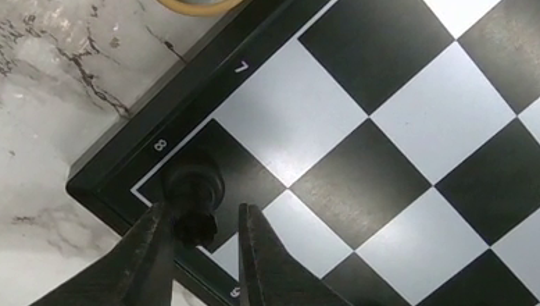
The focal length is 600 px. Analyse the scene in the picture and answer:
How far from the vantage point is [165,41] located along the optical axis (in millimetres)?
173

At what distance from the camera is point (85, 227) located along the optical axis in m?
0.194

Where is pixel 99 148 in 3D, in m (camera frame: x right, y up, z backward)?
(-0.052, 0.002, -0.181)

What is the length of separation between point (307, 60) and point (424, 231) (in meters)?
0.068

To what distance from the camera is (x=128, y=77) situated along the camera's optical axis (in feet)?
0.577

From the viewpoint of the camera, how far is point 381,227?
18.9 cm

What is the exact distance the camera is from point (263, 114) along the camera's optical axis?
0.169 meters

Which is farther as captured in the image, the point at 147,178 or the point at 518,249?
the point at 518,249

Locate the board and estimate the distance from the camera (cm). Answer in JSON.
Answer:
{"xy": [474, 120], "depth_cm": 17.9}

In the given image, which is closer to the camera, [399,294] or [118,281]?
[118,281]

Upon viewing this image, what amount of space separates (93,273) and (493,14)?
0.127 metres

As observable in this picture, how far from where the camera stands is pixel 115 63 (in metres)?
0.174

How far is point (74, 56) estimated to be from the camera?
0.171m

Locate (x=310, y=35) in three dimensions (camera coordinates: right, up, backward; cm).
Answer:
(1.1, 3.2, -16.2)

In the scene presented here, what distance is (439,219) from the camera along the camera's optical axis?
0.625 feet

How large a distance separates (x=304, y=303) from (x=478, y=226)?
0.124m

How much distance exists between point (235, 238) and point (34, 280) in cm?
7.3

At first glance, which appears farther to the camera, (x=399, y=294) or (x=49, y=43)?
(x=399, y=294)
